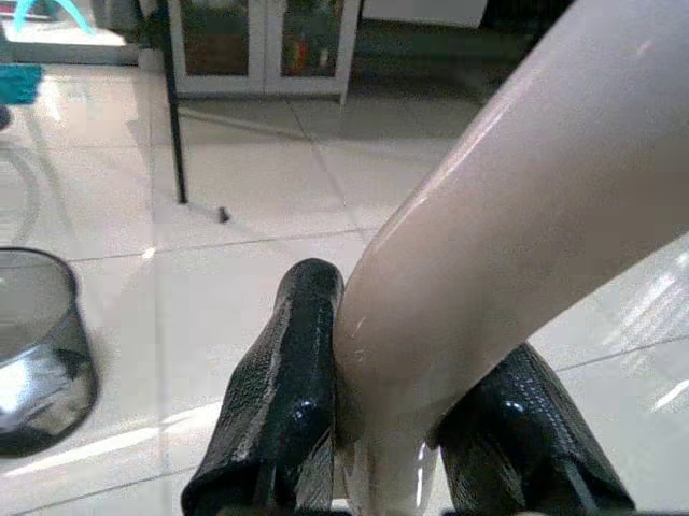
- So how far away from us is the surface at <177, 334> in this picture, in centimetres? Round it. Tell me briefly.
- The surface at <177, 334> appears at a camera distance of 87 centimetres.
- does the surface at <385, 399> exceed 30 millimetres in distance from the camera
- yes
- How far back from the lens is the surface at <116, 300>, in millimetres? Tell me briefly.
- From the lens, the surface at <116, 300> is about 914 millimetres away.
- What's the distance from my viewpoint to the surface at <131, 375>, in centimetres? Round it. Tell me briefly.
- In camera coordinates, the surface at <131, 375> has a depth of 80 centimetres.
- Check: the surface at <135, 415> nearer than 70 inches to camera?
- yes
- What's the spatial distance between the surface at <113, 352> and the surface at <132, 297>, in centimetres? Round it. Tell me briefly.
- The 3D distance between the surface at <113, 352> and the surface at <132, 297> comes to 14 centimetres.
